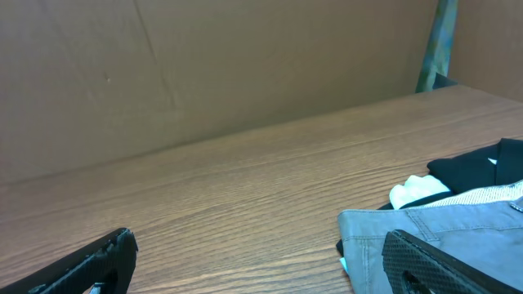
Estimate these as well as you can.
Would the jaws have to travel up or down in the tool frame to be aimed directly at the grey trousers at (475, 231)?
down

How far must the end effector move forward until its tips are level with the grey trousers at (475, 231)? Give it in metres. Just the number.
0.13

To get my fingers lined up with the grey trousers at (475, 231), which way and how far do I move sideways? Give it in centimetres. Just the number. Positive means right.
+21

